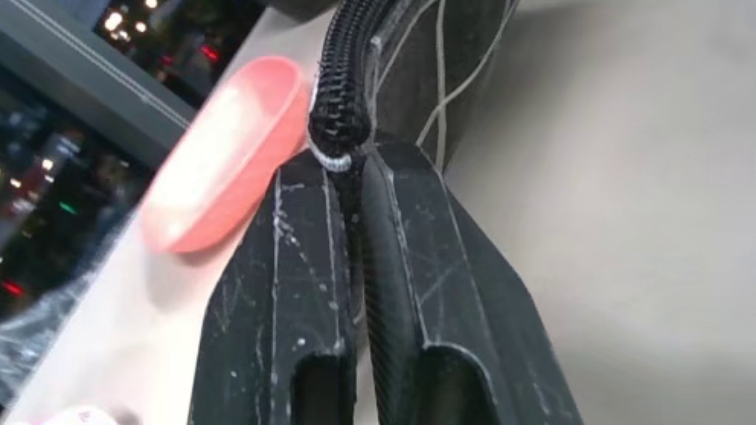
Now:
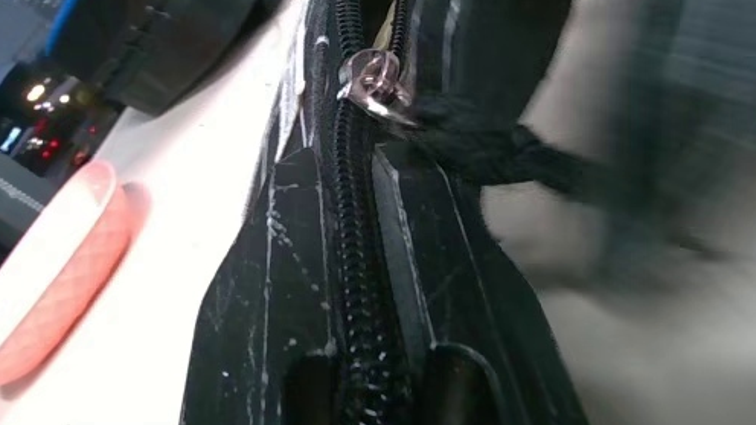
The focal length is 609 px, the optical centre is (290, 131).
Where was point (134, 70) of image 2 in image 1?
out of view
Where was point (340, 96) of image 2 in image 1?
moved
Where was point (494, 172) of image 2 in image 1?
on the gripper
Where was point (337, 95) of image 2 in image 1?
moved
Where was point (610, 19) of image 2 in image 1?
out of view
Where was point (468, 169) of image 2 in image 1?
on the gripper
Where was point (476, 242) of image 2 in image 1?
on the gripper
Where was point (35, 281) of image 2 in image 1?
[205, 168]
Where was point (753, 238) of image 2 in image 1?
out of view
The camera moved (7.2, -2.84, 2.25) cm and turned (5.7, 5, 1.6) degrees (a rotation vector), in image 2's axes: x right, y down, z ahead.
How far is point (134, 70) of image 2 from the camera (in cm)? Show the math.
In image 1: out of view, so can't triangulate
Estimated depth ~ 43.5 cm
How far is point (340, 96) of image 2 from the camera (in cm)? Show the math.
In image 1: it moved, so can't triangulate
Estimated depth ~ 8.7 cm
